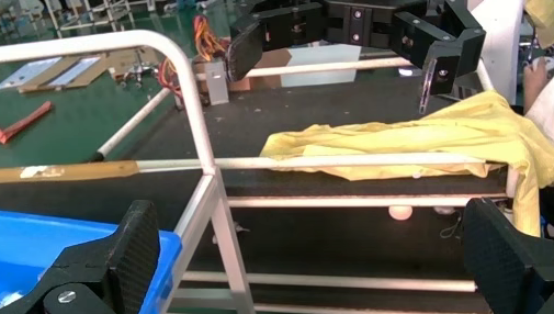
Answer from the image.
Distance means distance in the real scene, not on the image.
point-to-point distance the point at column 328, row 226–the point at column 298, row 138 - 1 ft
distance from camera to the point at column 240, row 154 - 4 ft
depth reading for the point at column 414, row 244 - 5 ft
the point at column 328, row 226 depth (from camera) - 5 ft
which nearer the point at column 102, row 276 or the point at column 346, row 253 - The point at column 102, row 276
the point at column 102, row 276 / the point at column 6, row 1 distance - 22 ft
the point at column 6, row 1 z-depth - 19 ft
